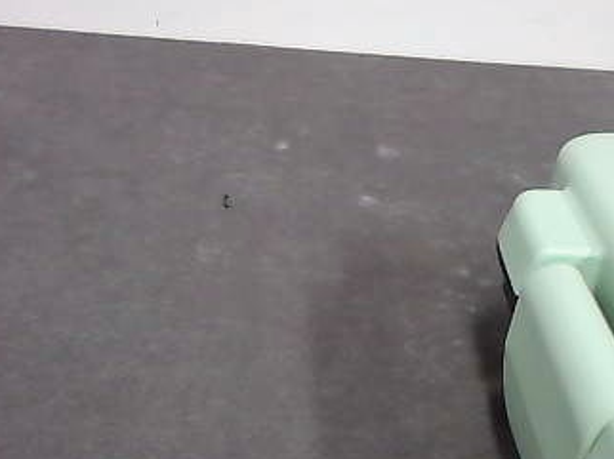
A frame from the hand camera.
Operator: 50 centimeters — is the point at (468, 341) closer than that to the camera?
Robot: yes
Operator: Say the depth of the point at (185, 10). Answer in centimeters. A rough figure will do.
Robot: The depth is 69 centimeters.
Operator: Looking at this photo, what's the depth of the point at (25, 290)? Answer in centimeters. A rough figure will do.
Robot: About 37 centimeters.
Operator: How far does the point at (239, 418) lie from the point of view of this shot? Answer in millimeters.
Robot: 305 millimeters, roughly.
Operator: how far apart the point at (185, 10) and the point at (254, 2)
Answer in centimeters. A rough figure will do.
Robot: My estimate is 5 centimeters.
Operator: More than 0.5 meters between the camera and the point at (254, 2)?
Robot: yes
